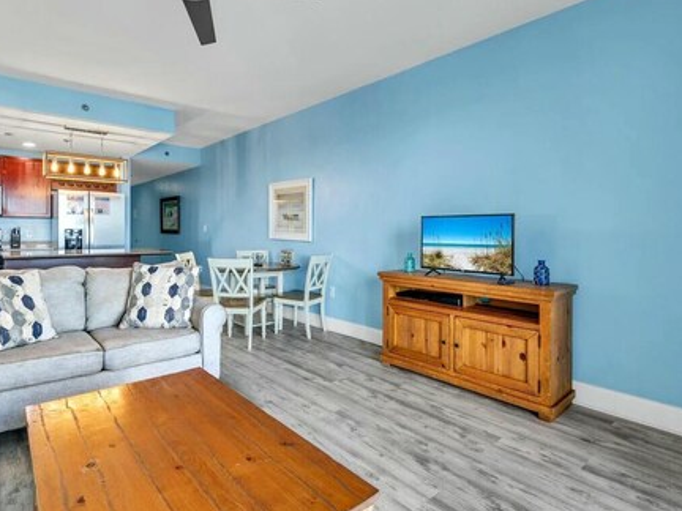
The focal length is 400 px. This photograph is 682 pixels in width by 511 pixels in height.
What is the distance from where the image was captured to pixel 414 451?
229cm

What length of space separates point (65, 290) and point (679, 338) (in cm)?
411

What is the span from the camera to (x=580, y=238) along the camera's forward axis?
2.98 meters

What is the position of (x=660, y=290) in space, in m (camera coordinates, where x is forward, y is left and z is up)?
(2.68, -2.00, -0.22)

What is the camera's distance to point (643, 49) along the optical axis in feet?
8.81

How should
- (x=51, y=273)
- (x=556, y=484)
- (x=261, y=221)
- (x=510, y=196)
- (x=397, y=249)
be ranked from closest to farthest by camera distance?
(x=556, y=484) < (x=51, y=273) < (x=510, y=196) < (x=397, y=249) < (x=261, y=221)

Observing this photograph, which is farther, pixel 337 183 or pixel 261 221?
pixel 261 221

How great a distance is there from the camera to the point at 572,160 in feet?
9.84

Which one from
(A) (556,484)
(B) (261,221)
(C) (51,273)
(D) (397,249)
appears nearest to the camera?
(A) (556,484)

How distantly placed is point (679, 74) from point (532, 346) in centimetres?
190

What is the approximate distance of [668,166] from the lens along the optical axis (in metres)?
2.62

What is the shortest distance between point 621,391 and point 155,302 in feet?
10.8

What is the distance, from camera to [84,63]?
3.48m

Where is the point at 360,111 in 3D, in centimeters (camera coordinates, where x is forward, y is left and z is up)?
(448, -20, 164)

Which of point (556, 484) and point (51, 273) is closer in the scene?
point (556, 484)

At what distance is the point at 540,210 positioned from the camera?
317 centimetres

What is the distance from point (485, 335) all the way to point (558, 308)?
505 mm

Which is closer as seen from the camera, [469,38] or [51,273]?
[51,273]

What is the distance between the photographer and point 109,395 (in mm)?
1811

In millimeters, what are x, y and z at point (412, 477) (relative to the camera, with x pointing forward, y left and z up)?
(2068, -350, -1122)

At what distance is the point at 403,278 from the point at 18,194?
6.12 meters

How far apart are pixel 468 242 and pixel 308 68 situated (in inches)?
89.2

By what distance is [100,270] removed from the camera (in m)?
3.00
